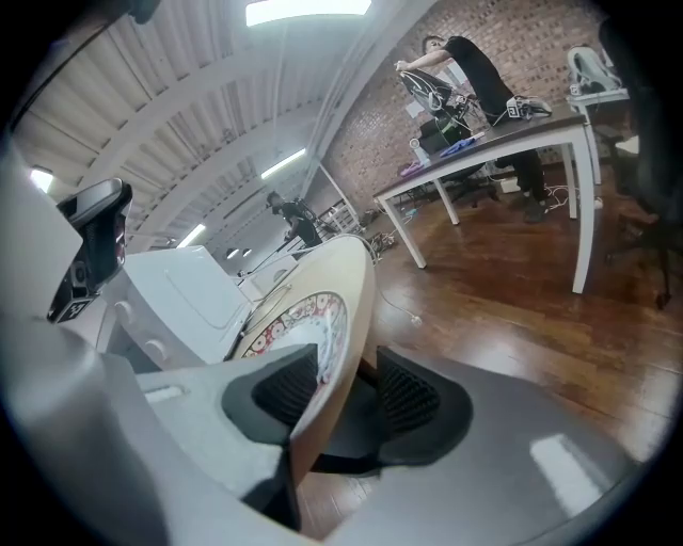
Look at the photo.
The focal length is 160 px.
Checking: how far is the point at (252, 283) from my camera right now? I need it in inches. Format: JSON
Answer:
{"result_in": 18.8}
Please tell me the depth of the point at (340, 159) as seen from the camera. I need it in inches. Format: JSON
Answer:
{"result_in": 142.5}
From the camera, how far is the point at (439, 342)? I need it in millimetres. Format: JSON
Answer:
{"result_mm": 716}
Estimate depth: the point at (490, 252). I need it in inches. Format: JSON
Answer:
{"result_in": 35.0}
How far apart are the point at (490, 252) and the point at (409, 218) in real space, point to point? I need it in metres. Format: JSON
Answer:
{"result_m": 1.603}
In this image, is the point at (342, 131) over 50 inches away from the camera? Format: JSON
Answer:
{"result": true}
